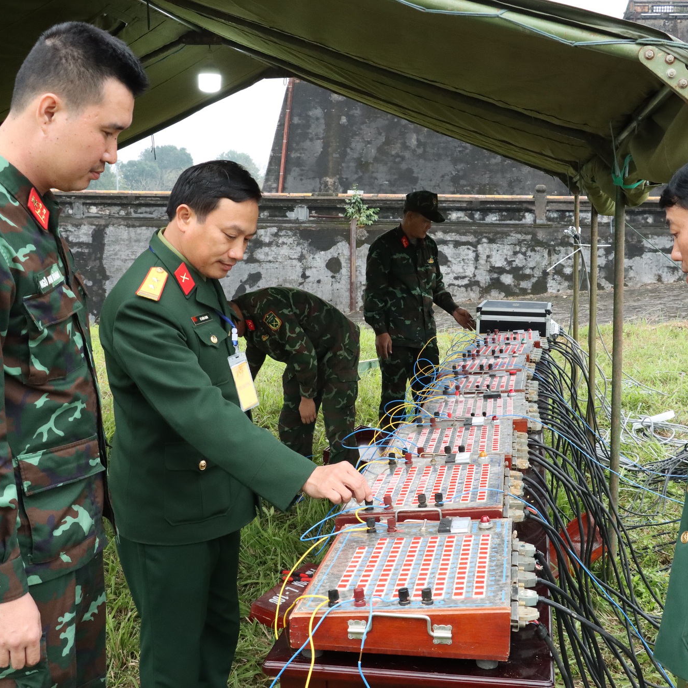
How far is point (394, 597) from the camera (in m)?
1.17
